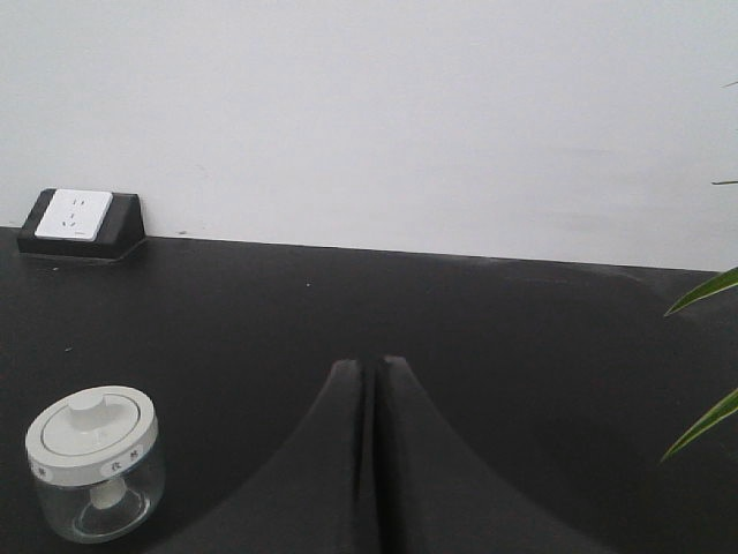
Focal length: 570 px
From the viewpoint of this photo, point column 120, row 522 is 39.0 centimetres away.
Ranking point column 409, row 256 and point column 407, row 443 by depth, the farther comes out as point column 409, row 256.
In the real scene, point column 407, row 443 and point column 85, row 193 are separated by 87.7 centimetres, point to point.
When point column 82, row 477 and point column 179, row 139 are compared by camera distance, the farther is point column 179, row 139.
